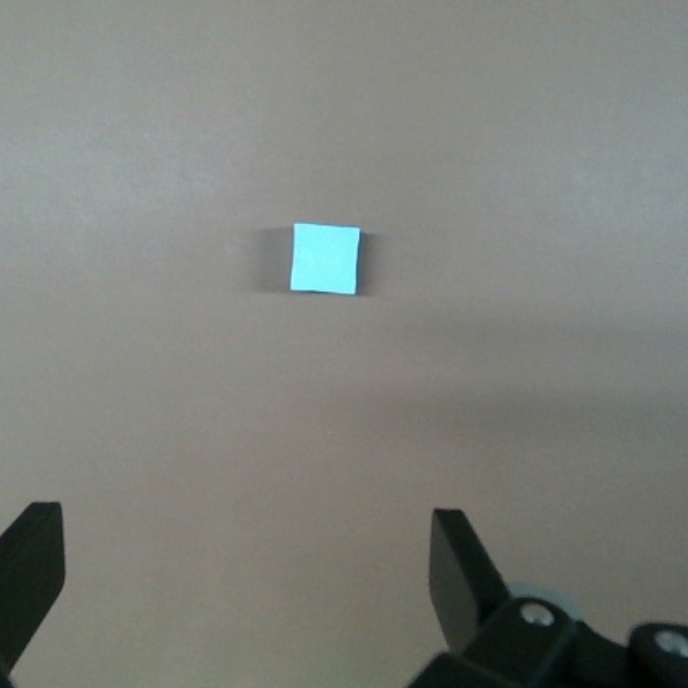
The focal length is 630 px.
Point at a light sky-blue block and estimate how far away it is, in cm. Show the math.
Position in the image: (323, 248)
Opposite edges: (323, 292), (327, 226)
Apparent span = sqrt((327 - 323)^2 + (292 - 226)^2) = 66 px
True span ≈ 5.9 cm
Depth = focal length * true span / apparent span = 630 * 5.9 / 66 = 56.3 cm
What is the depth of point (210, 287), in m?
0.629
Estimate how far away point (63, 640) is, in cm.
67.0
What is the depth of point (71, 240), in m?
0.625
